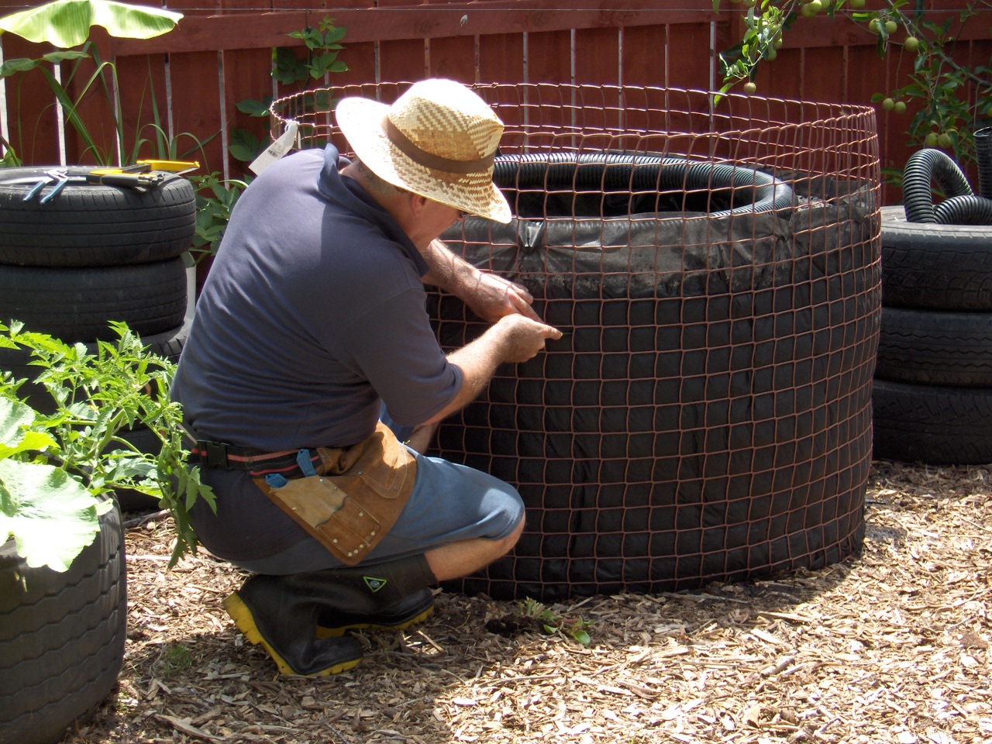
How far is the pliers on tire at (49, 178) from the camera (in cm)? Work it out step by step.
Edges: (60, 168), (28, 201)
Actual size across the line of sight: about 14.9 cm
Size in pixels = sqrt((60 - 28)^2 + (201 - 168)^2) = 46 px
Focal length: about 1130 px
Depth = focal length * actual size / size in pixels = 1130 * 14.9 / 46 = 366.0 cm
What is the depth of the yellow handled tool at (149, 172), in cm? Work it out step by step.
Edges: (85, 178), (199, 167)
Actual size across the line of sight: about 37.7 cm
Size in pixels = sqrt((199 - 85)^2 + (178 - 167)^2) = 115 px
Depth = focal length * actual size / size in pixels = 1130 * 37.7 / 115 = 370.4 cm
